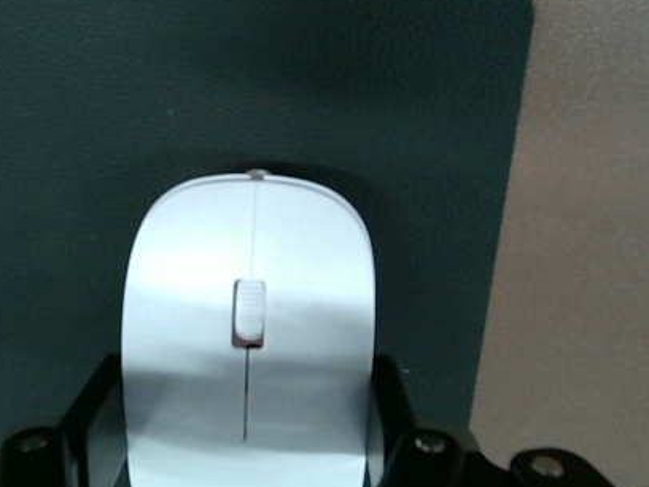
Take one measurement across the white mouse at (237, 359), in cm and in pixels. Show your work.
Actual span ≈ 5.5 cm
Edges: (123, 359), (371, 359)
Span in pixels = 371 - 123 = 248 px
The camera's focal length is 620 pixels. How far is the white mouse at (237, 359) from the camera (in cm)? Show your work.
Distance from the camera = focal length · actual span / span in pixels = 620 · 5.5 / 248 = 13.8 cm
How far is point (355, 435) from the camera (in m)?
0.141
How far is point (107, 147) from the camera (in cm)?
15.6
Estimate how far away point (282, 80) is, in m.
0.148
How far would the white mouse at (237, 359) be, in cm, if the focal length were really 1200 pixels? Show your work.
Distance from the camera = focal length · actual span / span in pixels = 1200 · 5.5 / 248 = 26.6 cm
